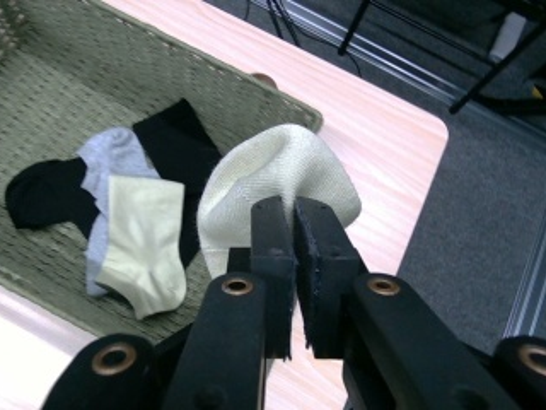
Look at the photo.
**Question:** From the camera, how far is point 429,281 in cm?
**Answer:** Approximately 108.7 cm.

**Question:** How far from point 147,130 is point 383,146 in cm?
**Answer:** The distance is about 29.2 cm.

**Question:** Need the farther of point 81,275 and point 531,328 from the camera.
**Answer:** Point 531,328 lies farther out.

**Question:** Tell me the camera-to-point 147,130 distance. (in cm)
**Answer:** Somewhere near 42.9 cm.

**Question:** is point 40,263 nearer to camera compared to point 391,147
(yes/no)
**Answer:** yes

